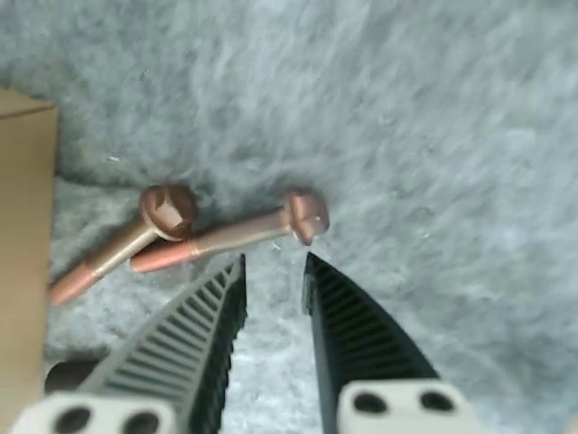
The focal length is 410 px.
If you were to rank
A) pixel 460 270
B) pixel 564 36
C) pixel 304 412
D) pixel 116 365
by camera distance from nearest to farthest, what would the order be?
pixel 116 365, pixel 564 36, pixel 460 270, pixel 304 412

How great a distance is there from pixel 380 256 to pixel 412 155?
0.038 metres

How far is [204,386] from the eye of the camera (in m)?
0.083

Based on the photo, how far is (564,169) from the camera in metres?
0.127

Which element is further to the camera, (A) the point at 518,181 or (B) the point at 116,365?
(A) the point at 518,181

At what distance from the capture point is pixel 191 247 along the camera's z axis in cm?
14.6

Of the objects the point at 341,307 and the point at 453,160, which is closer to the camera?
the point at 341,307

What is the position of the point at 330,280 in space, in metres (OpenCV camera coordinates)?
(0.012, 0.017, 0.113)

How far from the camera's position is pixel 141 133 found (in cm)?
14.0

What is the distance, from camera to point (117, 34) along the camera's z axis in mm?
128

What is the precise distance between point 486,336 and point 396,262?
4.6 cm

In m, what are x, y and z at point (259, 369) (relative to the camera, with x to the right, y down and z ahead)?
(-0.012, 0.064, 0.174)

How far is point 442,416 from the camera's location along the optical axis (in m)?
0.068

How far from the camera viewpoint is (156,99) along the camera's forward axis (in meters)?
0.134

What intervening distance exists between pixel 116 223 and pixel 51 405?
0.093 meters

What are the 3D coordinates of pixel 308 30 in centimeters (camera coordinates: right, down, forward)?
(0.6, -5.5, 12.1)

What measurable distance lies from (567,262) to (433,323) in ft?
0.161

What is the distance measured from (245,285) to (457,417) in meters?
0.070

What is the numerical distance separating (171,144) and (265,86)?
3.9 centimetres

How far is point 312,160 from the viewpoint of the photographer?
13.5cm

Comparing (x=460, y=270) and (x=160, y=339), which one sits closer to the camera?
(x=160, y=339)

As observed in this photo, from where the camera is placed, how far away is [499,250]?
14.0 centimetres

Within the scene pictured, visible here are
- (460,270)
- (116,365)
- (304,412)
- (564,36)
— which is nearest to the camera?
(116,365)
